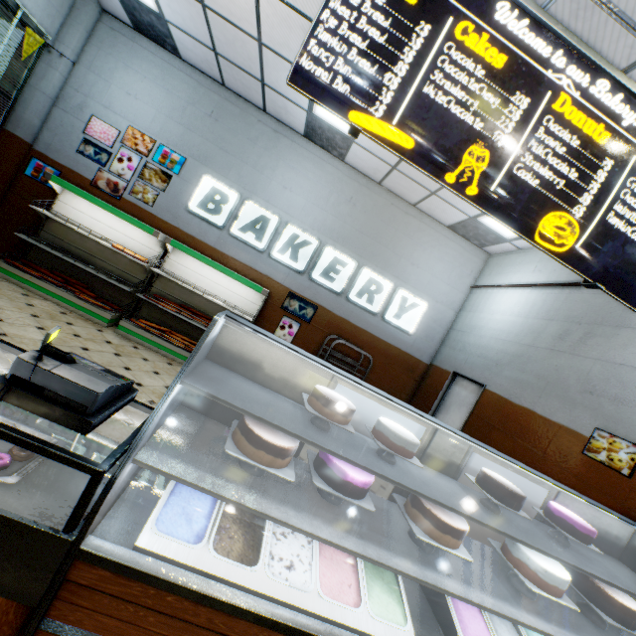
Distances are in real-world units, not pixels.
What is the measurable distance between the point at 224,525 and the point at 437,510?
4.35 ft

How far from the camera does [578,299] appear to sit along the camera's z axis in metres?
4.49

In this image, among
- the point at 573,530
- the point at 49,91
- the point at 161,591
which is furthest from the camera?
the point at 49,91

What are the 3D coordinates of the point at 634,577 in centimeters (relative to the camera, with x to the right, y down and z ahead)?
(251, 206, 252)

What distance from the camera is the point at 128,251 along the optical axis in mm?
5746

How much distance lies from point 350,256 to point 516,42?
4.38m

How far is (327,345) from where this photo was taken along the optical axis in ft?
22.5

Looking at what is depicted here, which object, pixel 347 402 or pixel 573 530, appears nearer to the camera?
pixel 347 402

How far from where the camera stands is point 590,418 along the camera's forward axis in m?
3.59

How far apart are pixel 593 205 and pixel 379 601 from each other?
351 centimetres

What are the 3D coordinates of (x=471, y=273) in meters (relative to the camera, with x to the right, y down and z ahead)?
(3.44, -0.99, 7.13)

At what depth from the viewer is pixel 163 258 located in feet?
20.6

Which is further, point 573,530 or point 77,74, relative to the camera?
point 77,74

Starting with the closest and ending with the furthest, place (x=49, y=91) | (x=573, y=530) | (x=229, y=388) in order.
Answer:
(x=229, y=388) < (x=573, y=530) < (x=49, y=91)

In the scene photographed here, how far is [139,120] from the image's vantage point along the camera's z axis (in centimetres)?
604

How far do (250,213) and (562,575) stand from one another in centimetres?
647

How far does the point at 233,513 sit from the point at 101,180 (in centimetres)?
665

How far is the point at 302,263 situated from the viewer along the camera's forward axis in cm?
662

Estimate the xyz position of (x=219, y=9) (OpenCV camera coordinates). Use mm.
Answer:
(-1347, -4203, 4332)

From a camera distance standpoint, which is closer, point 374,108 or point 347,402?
point 347,402

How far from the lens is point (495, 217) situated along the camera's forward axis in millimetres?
2846

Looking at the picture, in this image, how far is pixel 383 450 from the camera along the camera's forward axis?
215 cm

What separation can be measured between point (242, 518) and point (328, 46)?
337 cm
